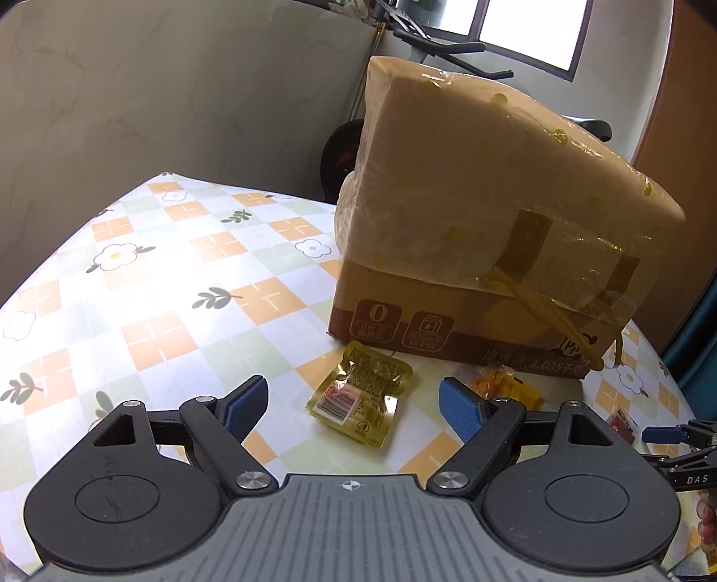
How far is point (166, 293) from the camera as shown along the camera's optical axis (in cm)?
28.9

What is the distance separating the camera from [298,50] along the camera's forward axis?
1042mm

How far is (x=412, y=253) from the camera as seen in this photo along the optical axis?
0.23 metres

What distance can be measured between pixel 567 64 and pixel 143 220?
1559 mm

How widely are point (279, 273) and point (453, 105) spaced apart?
24.5cm

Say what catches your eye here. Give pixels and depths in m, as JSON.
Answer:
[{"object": "gold packet", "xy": [359, 394], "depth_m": 0.248}, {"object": "orange packet", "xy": [502, 385], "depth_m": 0.275}, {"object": "tablecloth", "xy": [157, 278], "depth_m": 0.301}, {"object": "grey wall", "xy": [157, 90], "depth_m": 0.750}, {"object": "taped cardboard box", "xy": [484, 215], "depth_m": 0.209}]

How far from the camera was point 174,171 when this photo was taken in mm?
971

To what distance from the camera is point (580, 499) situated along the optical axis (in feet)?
0.15

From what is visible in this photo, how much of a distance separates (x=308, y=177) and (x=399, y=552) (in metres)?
1.59

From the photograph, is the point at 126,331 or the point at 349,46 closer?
the point at 126,331

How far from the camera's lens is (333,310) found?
27.4 cm

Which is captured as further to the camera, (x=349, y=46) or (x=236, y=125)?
(x=349, y=46)

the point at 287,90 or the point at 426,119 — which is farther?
the point at 287,90

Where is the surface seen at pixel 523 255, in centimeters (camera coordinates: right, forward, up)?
(12.0, 22.3, 3.1)

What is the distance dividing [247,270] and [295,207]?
17.8 cm

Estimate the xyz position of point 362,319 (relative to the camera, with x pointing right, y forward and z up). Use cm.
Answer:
(0.4, 27.3, -1.7)

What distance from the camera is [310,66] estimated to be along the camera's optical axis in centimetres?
113.9

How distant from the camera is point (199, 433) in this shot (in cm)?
7.6
